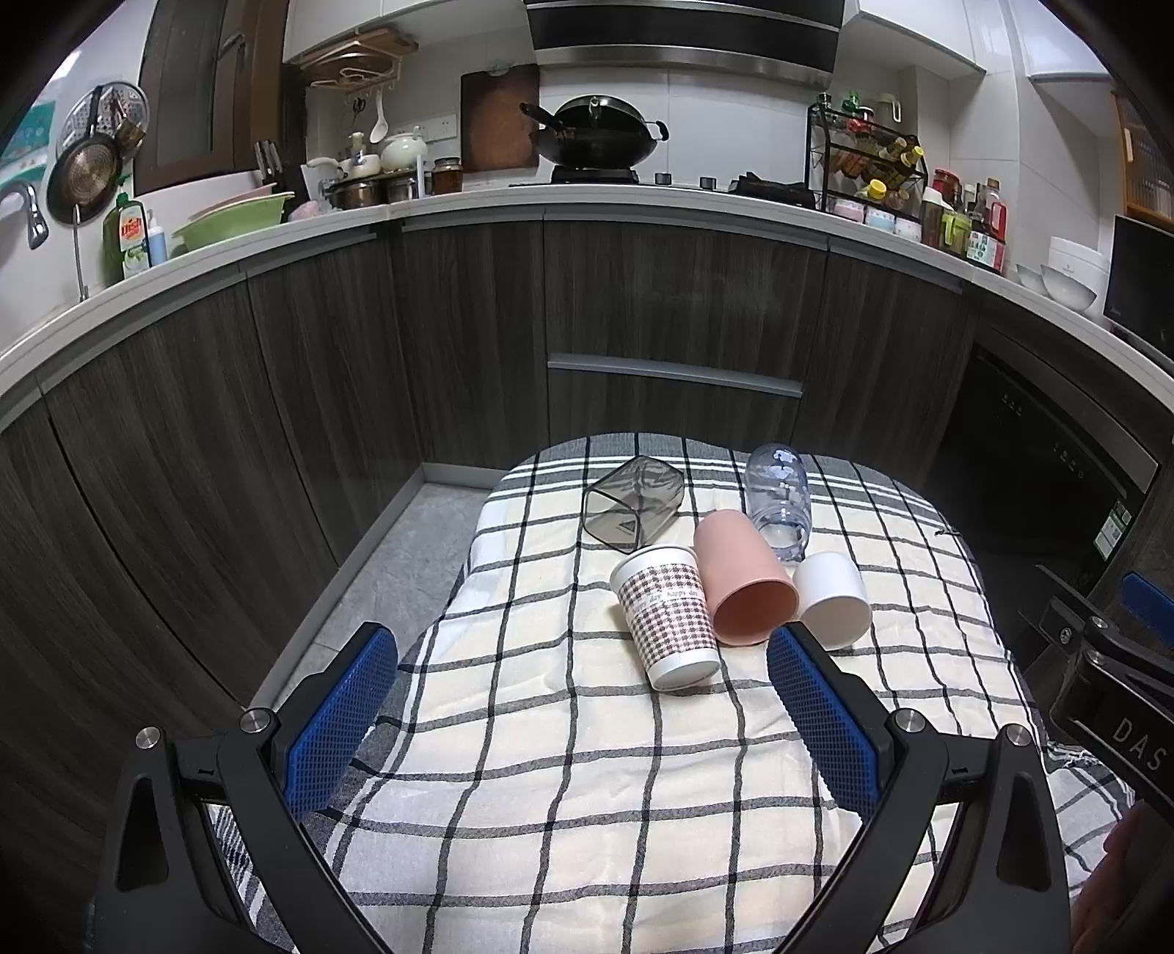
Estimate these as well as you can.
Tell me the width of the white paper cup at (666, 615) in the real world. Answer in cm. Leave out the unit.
5.8
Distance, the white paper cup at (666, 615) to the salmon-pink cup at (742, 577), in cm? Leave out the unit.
6.5
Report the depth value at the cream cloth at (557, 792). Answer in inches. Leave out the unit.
9.7
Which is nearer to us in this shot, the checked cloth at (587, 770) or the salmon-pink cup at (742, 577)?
checked cloth
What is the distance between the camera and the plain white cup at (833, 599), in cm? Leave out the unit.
30.2
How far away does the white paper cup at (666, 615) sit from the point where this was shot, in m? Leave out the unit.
0.302
